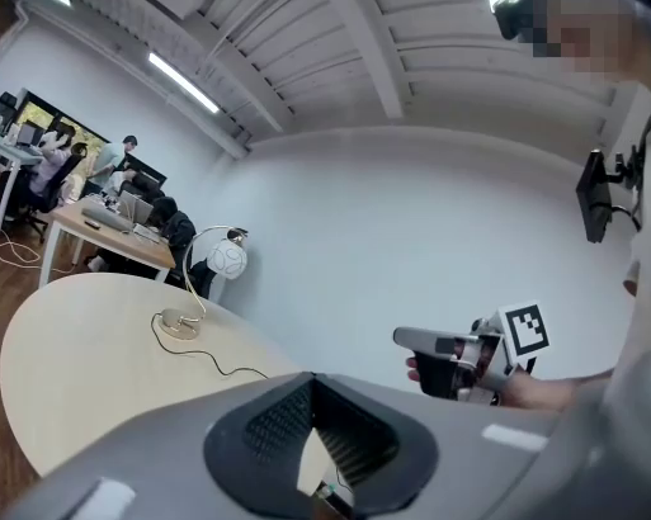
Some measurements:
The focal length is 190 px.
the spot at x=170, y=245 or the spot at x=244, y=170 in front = spot at x=170, y=245
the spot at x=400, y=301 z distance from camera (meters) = 1.0
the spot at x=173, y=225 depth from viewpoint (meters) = 1.3
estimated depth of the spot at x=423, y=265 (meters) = 1.0
